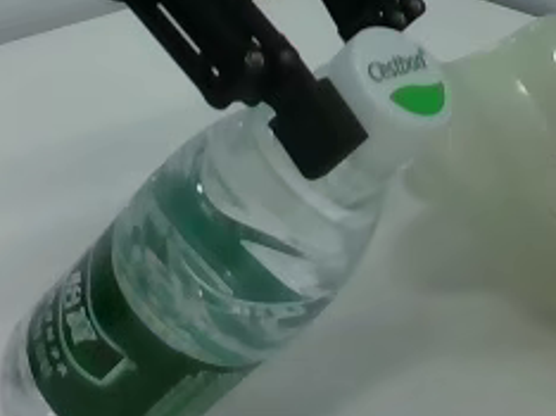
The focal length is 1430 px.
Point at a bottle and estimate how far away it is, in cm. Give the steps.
Pixel: (226, 253)
Endpoints: (150, 179), (300, 329)
Span in the image = √((300 − 150)² + (329 − 179)²) = 212 px
Real span ≈ 5.8 cm
Distance = focal length × real span / span in the image = 1430 × 5.8 / 212 = 39.1 cm
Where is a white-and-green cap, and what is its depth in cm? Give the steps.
Pixel: (386, 74)
Endpoints: (365, 31), (418, 153)
Span in the image = √((418 − 365)² + (153 − 31)²) = 133 px
Real span ≈ 3.4 cm
Distance = focal length × real span / span in the image = 1430 × 3.4 / 133 = 36.6 cm
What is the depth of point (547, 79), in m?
0.610
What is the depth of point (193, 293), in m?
0.382
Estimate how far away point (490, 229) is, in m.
0.508
